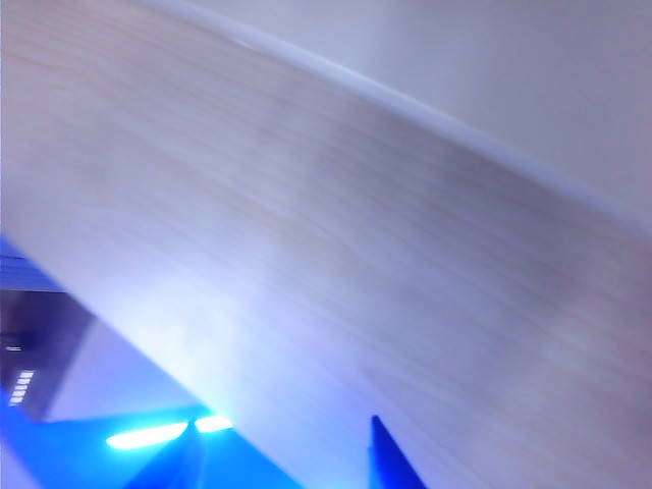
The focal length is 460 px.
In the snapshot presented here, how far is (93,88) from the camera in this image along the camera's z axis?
0.278 meters

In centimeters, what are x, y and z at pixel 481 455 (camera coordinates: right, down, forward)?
(5.5, 7.8, 17.1)

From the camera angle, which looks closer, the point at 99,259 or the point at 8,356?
the point at 99,259

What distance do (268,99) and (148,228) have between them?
94 mm

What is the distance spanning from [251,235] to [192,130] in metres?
0.069

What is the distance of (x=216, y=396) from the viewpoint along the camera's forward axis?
0.715 ft

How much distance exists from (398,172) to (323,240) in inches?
1.74

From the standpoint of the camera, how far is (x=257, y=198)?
22.2cm

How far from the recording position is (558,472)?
16.1 centimetres

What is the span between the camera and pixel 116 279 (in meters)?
0.251

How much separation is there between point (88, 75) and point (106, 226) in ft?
0.319

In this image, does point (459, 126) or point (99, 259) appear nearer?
point (459, 126)

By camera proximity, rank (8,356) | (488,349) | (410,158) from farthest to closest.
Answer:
(8,356), (410,158), (488,349)

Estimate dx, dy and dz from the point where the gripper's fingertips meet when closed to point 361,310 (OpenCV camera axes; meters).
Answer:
(0.021, -0.009, 0.099)

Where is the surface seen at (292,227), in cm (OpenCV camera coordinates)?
(-1.8, -0.7, 21.3)

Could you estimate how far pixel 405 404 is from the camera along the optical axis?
183 millimetres

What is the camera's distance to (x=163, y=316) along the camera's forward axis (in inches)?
9.27

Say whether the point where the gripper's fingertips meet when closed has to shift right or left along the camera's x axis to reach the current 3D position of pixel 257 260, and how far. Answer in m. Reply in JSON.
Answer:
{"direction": "left", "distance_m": 0.026}

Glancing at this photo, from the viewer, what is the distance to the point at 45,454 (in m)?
0.259

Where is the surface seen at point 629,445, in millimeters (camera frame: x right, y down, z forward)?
(98, 67, 153)

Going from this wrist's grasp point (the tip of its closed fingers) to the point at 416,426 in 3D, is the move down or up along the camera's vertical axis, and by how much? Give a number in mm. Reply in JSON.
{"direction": "down", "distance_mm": 34}

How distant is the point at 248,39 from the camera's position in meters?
0.237

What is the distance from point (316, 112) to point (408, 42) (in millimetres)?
50

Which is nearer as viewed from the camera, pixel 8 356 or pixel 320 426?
pixel 320 426

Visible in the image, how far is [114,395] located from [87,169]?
110.6 cm

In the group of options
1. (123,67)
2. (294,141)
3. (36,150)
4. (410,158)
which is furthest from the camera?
(36,150)

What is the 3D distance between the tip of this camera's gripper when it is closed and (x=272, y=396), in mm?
116
